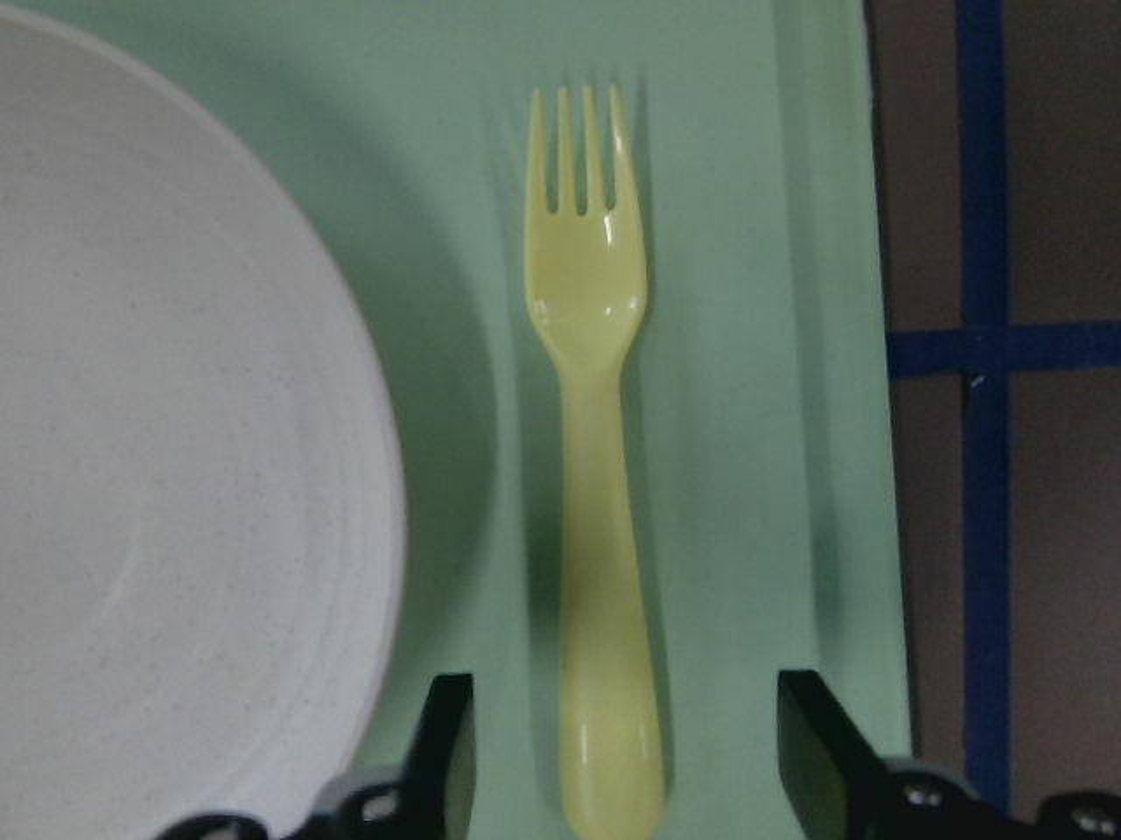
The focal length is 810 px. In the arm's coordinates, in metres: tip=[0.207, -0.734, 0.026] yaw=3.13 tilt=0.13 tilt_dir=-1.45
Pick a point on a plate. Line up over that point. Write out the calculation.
Plate: pixel (204, 497)
Where the gripper would land: (622, 694)
Offset right in the picture: about -0.090 m
Offset up in the picture: about 0.044 m
Picture right, in the arm's axes = (cos(yaw), sin(yaw)) = (cos(3.13), sin(3.13)) = (-1.000, 0.012)
Picture up, in the arm's axes = (-sin(yaw), cos(yaw)) = (-0.012, -1.000)
Move = offset right * picture right + offset up * picture up = -0.090 * (-1.000, 0.012) + 0.044 * (-0.012, -1.000) = (0.089, -0.045) m
Target = tip + move = (0.207, -0.734) + (0.089, -0.045) = (0.296, -0.779) m
Distance to move = sqrt(0.089^2 + (-0.045)^2) = 0.100 m
Already lined up (within 0.02 m)? 0.100 >= 0.02, so no
